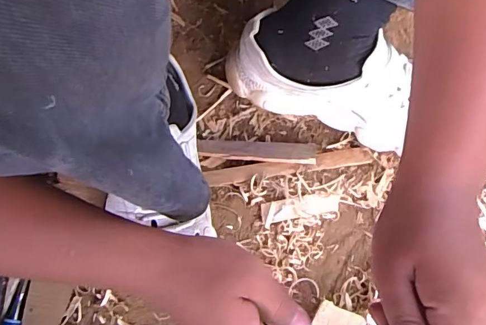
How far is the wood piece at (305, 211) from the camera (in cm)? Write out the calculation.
Opposite edges: (261, 216), (340, 200)
Physical size ~ 9.1 cm
Size in pixels = sqrt((340 - 261)**2 + (216 - 200)**2) = 81 px
Focal length ~ 430 px
Distance = focal length * physical size / size in pixels = 430 * 9.1 / 81 = 48.3 cm
